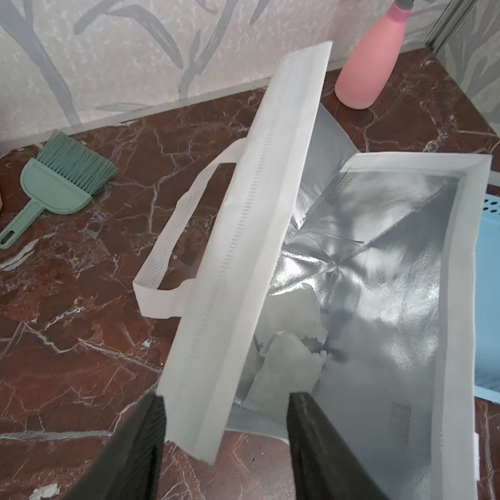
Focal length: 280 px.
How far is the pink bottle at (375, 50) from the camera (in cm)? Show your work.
Real size: about 7.0 cm
Opposite edges: (359, 42), (396, 62)
Apparent size = sqrt((396 - 359)^2 + (62 - 42)^2) = 42 px
Depth = focal length * real size / apparent size = 280 * 7.0 / 42 = 46.7 cm
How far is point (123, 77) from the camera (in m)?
0.477
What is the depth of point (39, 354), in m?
0.367
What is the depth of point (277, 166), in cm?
15.8
